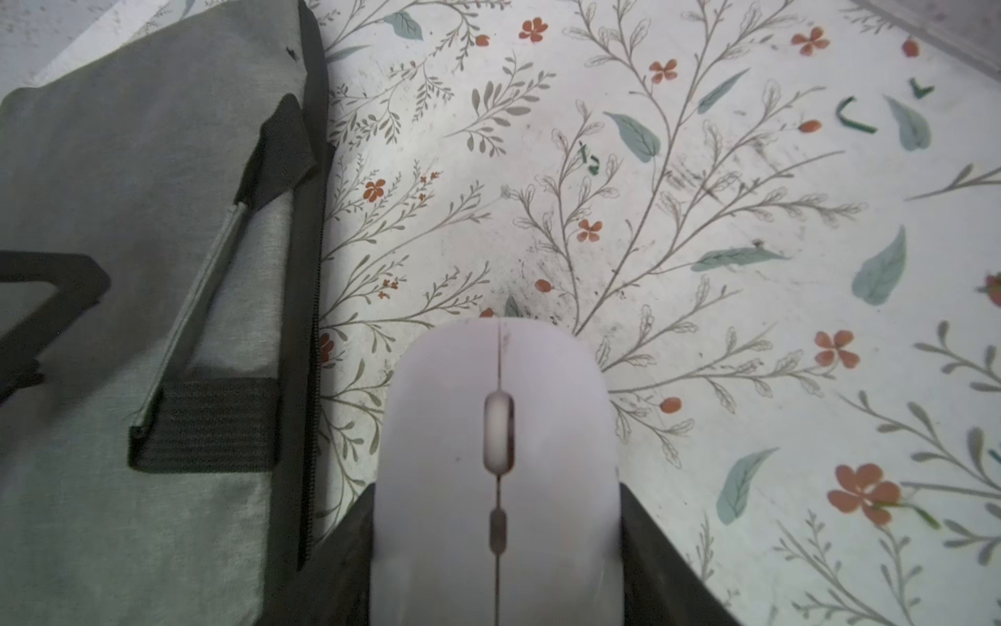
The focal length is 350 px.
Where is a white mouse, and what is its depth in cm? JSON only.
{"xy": [467, 564], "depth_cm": 7.1}
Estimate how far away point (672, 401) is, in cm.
14.1
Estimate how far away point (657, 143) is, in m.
0.169
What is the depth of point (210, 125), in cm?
20.9
